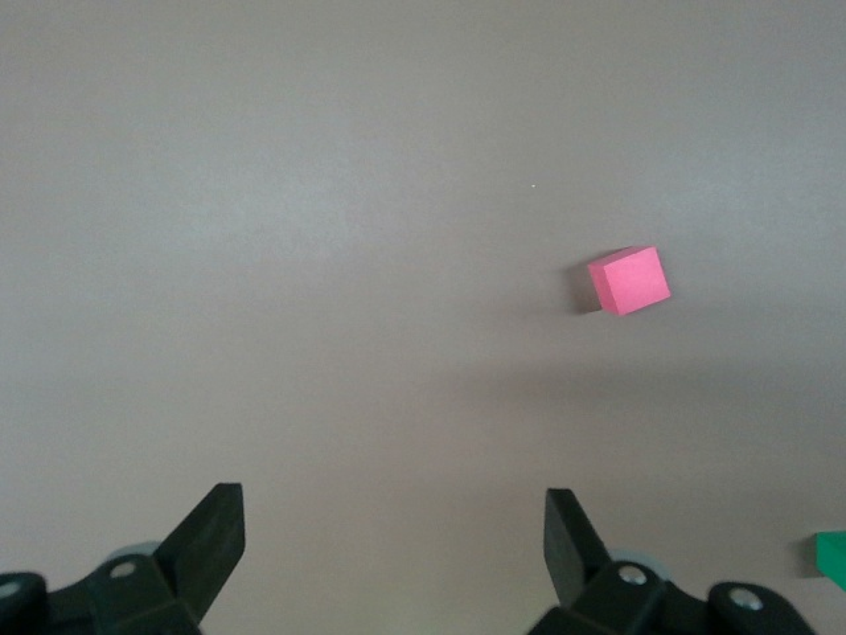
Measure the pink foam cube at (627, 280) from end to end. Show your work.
Physical span: about 7.1 cm
Edge pixels: (597, 291), (661, 269)
Apparent span = sqrt((661 - 597)^2 + (291 - 269)^2) = 68 px
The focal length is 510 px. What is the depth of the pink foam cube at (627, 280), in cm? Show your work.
Depth = focal length * physical span / apparent span = 510 * 7.1 / 68 = 53.2 cm
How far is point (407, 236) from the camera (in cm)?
61.6
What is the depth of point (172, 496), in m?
0.673
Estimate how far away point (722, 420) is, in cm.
63.7
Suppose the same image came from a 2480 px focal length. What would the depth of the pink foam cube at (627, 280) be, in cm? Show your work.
Depth = focal length * physical span / apparent span = 2480 * 7.1 / 68 = 258.9 cm
